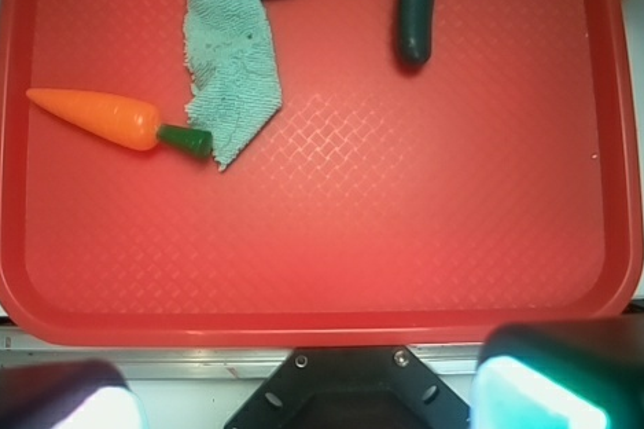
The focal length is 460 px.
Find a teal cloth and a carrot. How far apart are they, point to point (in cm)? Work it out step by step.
Teal cloth: pixel (230, 46), depth: about 27.0 cm
Carrot: pixel (103, 117), depth: about 26.2 cm
Offset in the image plane: about 8.6 cm
Depth offset = 27.0 - 26.2 = 0.8 cm
Distance = sqrt(offset in the image plane^2 + depth offset^2) = sqrt(8.6^2 + 0.8^2) = 8.6 cm
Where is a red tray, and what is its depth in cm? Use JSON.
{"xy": [378, 238], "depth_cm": 28.6}
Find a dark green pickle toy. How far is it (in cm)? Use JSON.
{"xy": [415, 10], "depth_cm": 27.2}
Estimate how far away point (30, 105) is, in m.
0.286
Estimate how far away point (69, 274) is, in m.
0.281
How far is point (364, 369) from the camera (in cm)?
26.7
